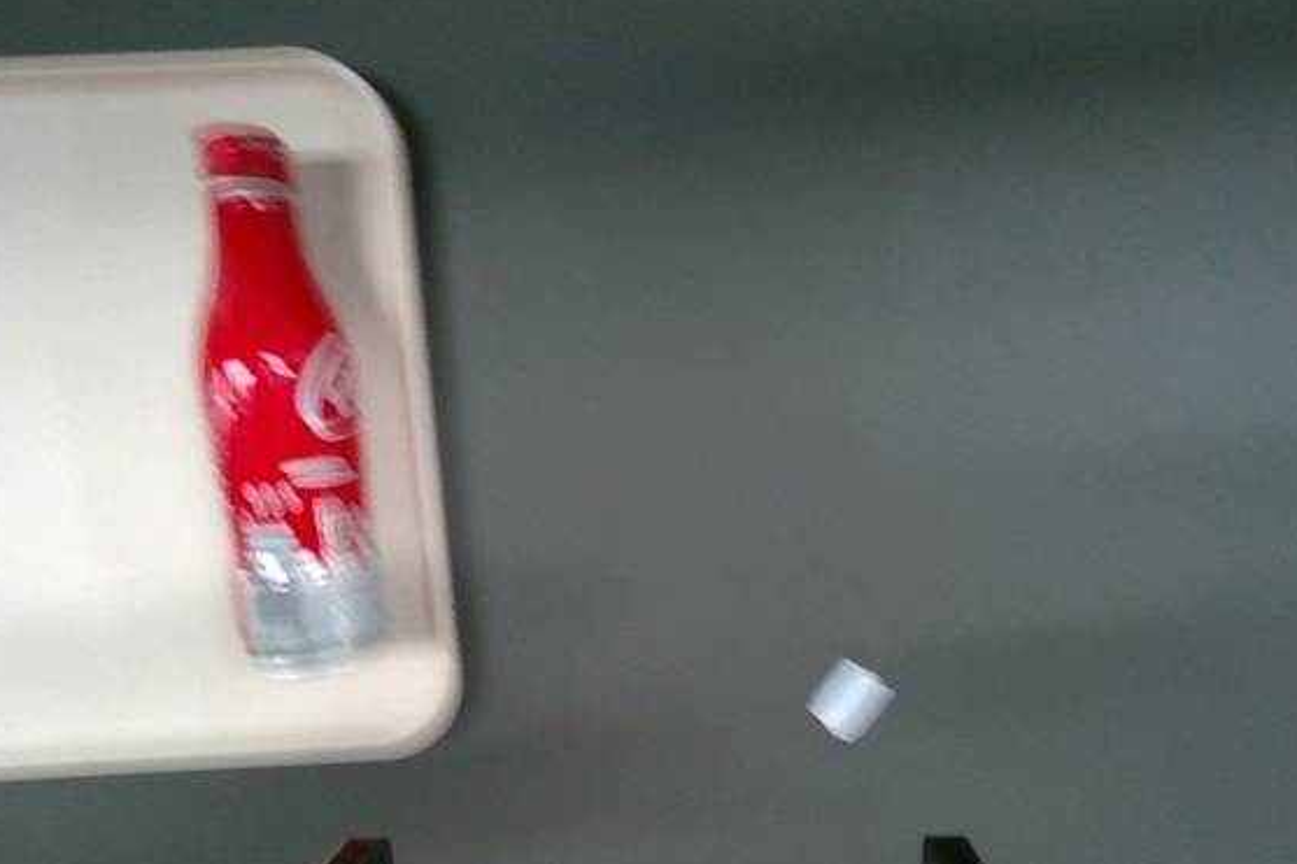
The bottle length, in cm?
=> approx. 19.6 centimetres
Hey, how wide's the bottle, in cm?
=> approx. 5.2 centimetres
